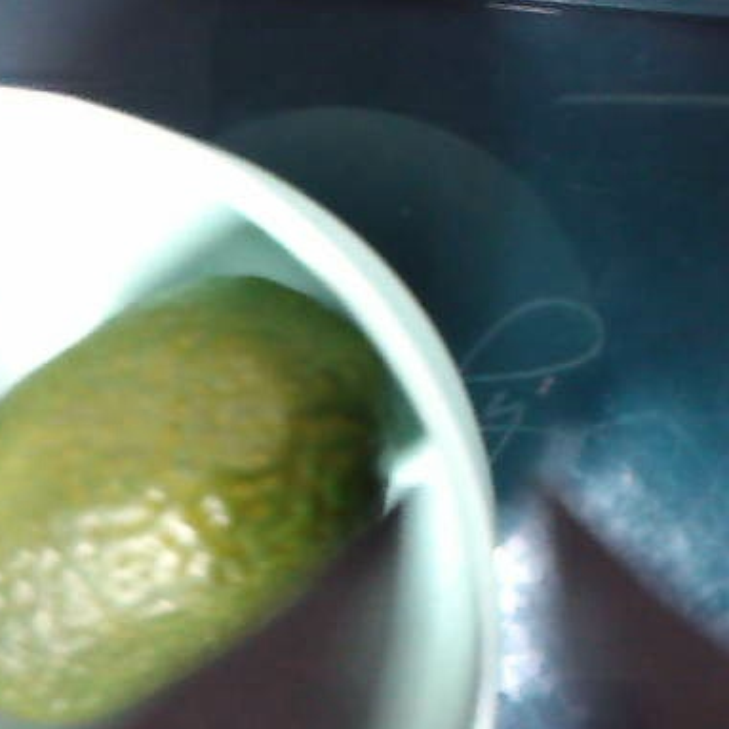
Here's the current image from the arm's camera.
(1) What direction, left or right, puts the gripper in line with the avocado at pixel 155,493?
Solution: left
